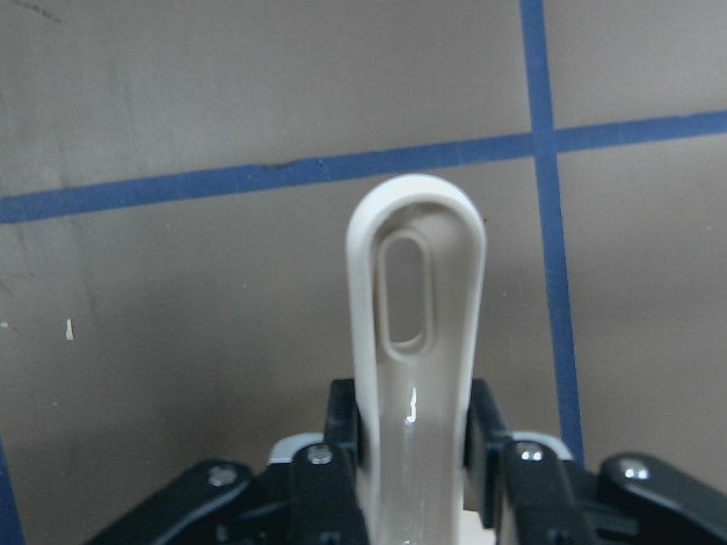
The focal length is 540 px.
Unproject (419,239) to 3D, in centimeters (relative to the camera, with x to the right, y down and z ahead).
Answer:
(1.5, -0.9, 14.7)

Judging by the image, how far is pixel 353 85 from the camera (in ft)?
0.703

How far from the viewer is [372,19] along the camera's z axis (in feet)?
0.698

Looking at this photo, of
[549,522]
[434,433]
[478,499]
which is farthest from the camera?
[434,433]

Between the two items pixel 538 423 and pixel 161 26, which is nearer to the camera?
pixel 161 26

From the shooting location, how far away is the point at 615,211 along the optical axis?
0.231 m

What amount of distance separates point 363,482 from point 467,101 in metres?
0.152

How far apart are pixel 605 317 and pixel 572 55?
11.2cm

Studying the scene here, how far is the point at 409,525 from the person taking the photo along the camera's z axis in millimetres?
169

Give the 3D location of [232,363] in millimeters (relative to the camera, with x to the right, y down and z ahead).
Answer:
(-53, 37, 220)

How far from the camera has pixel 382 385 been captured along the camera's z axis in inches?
6.24

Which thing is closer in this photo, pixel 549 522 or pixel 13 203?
pixel 549 522

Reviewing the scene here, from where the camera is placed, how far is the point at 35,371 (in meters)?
0.211

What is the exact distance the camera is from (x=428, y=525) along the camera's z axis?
0.551 feet

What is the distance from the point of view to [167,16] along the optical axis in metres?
0.204

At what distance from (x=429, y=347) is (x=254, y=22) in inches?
5.60

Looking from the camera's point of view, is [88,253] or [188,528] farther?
[88,253]

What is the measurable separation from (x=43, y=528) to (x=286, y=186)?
0.168 m

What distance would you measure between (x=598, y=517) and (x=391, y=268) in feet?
0.486

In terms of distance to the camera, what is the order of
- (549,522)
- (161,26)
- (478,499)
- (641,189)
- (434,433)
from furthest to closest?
(641,189)
(161,26)
(434,433)
(478,499)
(549,522)

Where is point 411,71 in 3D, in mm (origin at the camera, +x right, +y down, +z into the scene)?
(19, -80, 216)

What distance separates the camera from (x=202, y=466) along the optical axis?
0.105m

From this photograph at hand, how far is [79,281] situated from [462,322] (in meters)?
0.150
